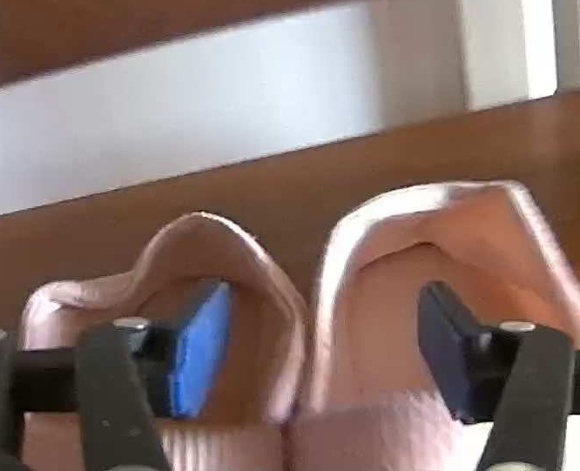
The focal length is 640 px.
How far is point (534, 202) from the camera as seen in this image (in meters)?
0.328

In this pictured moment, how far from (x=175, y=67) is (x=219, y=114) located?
0.168 feet

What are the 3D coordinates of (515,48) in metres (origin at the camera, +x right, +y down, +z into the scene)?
(0.184, -0.150, 0.493)

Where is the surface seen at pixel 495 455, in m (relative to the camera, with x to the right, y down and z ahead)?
(0.021, 0.024, 0.064)

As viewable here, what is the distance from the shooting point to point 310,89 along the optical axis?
1.643 ft

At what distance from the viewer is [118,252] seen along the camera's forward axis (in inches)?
15.11

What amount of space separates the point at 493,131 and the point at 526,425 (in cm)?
35.2

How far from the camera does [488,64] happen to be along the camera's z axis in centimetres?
49.8

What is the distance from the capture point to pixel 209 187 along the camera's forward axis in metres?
0.420

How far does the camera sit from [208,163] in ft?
1.721

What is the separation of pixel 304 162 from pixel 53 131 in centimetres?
22.5

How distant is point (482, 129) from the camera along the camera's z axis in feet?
1.311

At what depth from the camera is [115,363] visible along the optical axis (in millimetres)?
85

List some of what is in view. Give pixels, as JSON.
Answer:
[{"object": "slippers", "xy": [355, 309]}]
